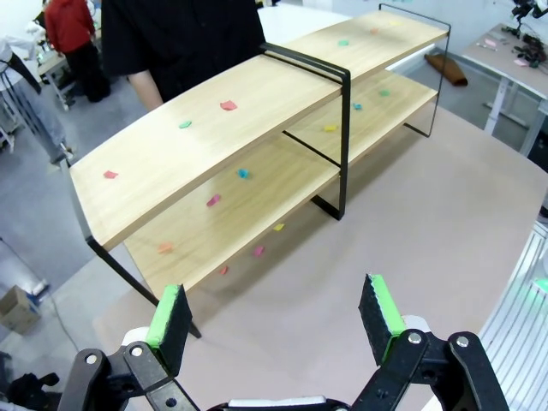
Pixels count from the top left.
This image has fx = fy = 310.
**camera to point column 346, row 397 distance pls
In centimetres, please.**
46.5

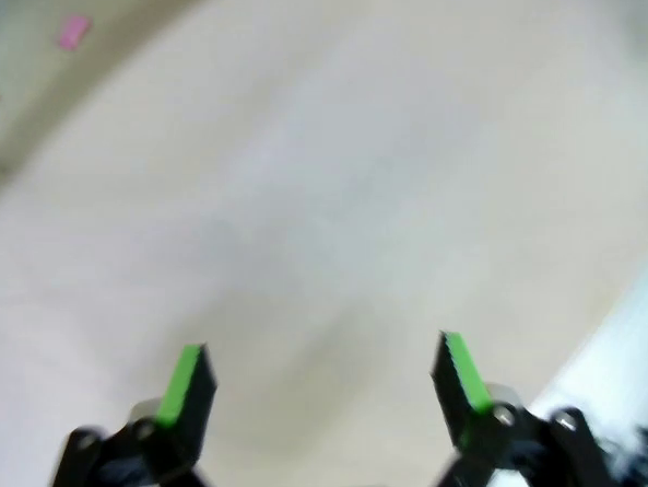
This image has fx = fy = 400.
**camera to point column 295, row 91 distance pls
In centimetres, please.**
24.3

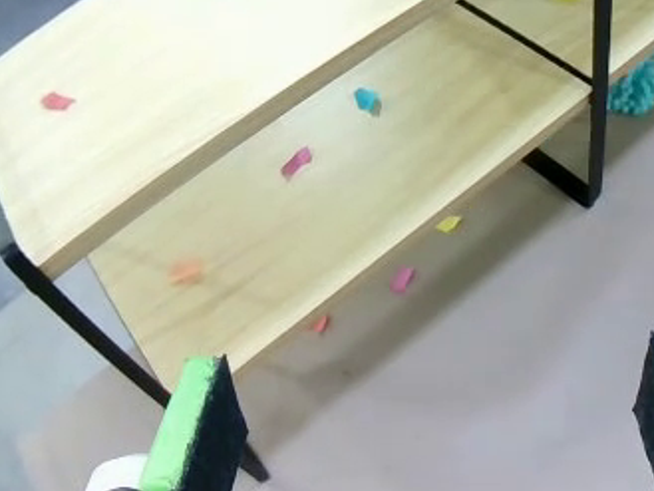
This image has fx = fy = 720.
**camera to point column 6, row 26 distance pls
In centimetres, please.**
274.7

